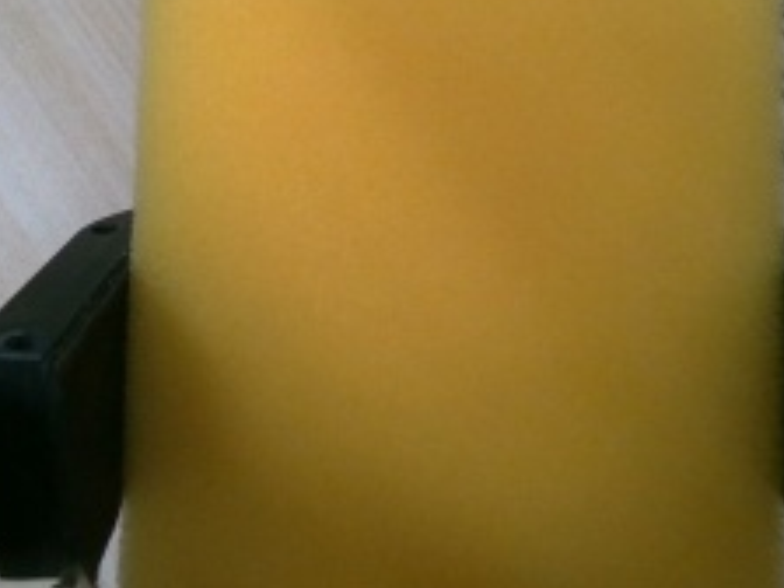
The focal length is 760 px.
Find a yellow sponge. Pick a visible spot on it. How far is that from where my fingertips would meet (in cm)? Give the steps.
Where the fingertips would meet: at (419, 239), depth ~ 11.2 cm
Yellow sponge: at (456, 362), depth ~ 7.3 cm
Forward = object depth - fingertip depth = 7.3 - 11.2 = -3.9 cm
Right of the fingertips ~ 0.0 cm
Down from the fingertips ~ 0.9 cm
Straight-line distance = sqrt(forward**2 + right**2 + down**2) = sqrt((-3.9)**2 + 0.0**2 + 0.9**2) = 4.0 cm
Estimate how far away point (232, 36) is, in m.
0.073
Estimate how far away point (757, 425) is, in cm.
7.5
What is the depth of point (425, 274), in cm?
7.3
